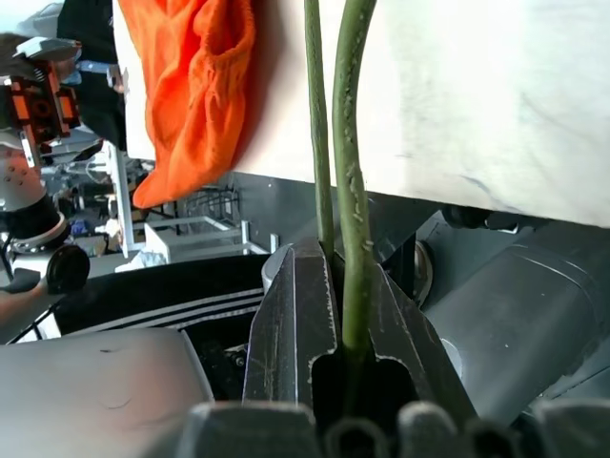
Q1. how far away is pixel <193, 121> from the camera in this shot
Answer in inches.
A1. Estimated at 10.7in.

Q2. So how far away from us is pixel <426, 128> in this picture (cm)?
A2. Pixel <426, 128> sits about 14.1cm away.

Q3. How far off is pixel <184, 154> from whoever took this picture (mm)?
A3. Somewhere near 293mm.

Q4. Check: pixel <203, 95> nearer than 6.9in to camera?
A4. No.

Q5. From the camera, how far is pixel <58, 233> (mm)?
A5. Somewhere near 436mm.

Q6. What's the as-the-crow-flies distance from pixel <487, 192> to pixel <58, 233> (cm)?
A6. Looks like 46.5cm.

